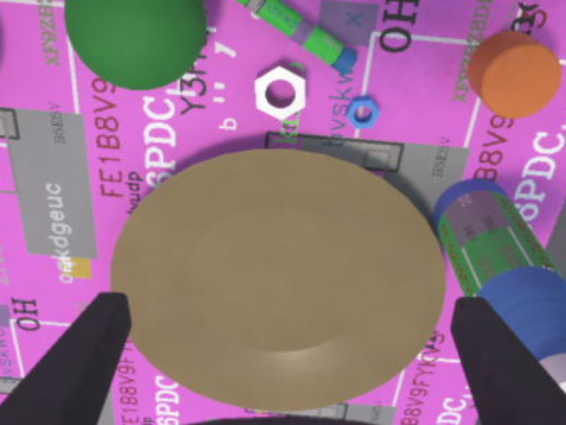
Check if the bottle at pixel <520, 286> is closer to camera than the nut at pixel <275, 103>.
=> yep
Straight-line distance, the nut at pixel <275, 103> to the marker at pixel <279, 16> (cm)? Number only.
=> 4.8
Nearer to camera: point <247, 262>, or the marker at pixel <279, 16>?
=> marker at pixel <279, 16>
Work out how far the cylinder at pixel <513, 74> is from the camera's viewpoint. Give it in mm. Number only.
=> 264
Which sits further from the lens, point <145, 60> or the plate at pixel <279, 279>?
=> plate at pixel <279, 279>
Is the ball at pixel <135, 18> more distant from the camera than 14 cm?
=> yep
